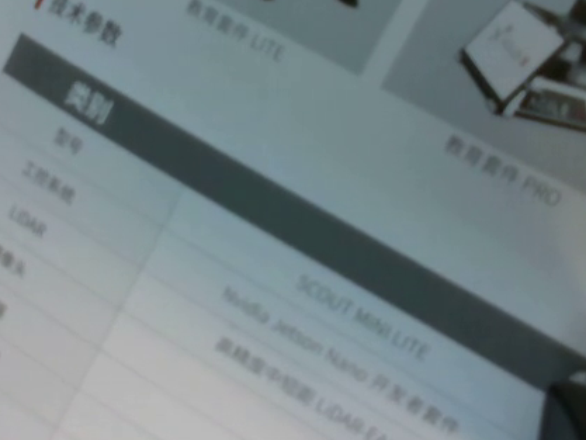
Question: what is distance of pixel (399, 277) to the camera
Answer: About 12.7 cm

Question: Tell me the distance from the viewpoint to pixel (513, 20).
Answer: About 12.6 cm

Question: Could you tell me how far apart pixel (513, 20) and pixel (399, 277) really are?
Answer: About 4.1 cm

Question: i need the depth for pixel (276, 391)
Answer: About 13.1 cm

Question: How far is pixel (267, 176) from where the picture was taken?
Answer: About 13.3 cm

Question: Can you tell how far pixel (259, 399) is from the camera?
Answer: About 13.1 cm

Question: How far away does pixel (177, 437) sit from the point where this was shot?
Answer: About 13.4 cm

